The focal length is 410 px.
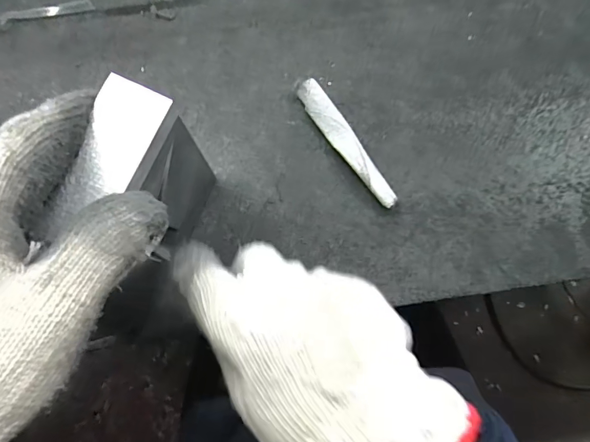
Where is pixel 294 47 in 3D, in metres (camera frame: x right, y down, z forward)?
(-0.001, -0.146, 0.345)

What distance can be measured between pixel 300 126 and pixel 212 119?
72 mm

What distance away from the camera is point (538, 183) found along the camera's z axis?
0.330 m

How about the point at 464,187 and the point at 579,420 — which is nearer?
the point at 464,187

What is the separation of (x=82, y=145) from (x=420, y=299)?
248 millimetres

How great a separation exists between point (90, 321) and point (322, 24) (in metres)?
0.300

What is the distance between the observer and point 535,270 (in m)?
0.315

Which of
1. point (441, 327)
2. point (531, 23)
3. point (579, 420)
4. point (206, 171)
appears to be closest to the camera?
point (206, 171)

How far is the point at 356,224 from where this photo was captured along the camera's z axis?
0.320 m

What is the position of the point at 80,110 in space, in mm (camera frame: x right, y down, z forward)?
(-98, -51, 187)

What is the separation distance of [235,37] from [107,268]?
0.251 metres

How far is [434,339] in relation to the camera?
482mm

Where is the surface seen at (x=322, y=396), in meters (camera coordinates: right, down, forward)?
(0.012, 0.073, 0.171)

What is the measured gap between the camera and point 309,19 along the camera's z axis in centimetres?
35.1

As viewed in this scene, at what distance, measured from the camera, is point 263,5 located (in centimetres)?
35.2

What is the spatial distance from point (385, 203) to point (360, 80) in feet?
0.358

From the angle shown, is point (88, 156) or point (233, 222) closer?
point (88, 156)

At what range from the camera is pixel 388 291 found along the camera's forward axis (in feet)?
1.023

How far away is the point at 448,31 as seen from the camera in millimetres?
351

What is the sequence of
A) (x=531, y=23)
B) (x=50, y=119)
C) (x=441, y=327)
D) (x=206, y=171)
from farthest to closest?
1. (x=441, y=327)
2. (x=531, y=23)
3. (x=206, y=171)
4. (x=50, y=119)

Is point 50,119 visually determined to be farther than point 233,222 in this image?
No

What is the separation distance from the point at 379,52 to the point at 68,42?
0.261 metres

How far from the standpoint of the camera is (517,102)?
13.40 inches
